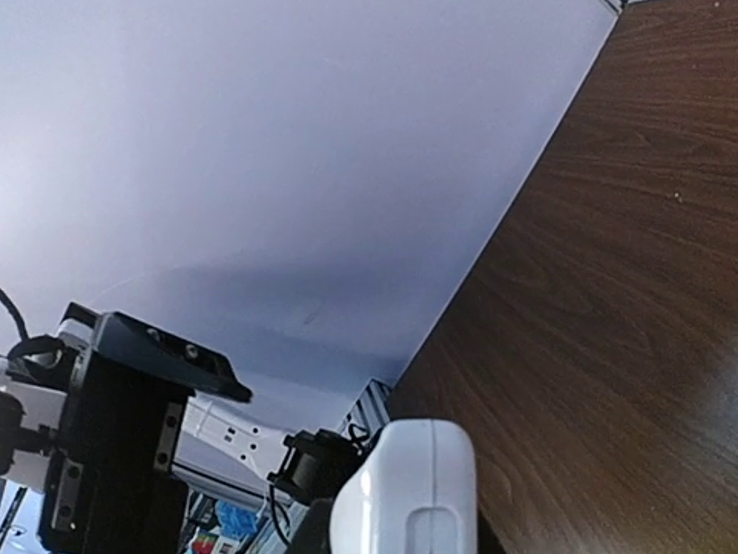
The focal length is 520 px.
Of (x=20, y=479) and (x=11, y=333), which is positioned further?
(x=11, y=333)

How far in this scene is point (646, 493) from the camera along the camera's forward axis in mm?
327

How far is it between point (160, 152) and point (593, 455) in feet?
1.995

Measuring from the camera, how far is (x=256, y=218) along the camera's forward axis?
68.9 centimetres

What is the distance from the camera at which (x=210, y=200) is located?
0.669 m

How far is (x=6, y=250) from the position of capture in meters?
0.631

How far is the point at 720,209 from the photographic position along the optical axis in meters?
0.375

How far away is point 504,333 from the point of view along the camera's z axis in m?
0.581

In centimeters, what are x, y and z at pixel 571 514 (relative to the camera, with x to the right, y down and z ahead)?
(16.5, 19.9, 37.8)

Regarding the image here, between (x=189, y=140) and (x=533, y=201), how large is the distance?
45.8 cm

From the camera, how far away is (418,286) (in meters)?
0.762

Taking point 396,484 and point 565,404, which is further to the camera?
point 565,404

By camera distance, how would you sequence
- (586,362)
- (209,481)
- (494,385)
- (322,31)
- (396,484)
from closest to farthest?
(396,484) < (586,362) < (494,385) < (322,31) < (209,481)

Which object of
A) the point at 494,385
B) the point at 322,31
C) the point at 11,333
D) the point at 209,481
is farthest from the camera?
the point at 209,481

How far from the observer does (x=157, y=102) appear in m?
0.615

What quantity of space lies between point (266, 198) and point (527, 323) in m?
0.371

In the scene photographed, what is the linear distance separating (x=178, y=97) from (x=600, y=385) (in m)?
0.593

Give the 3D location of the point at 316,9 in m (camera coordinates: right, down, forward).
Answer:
(-0.070, -0.348, 0.618)

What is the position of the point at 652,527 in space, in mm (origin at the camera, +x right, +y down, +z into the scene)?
(201, 184, 308)

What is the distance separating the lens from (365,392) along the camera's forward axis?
80.3cm

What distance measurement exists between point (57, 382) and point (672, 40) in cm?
70.9

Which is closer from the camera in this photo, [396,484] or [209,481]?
[396,484]

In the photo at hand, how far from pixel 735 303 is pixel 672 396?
0.087 m
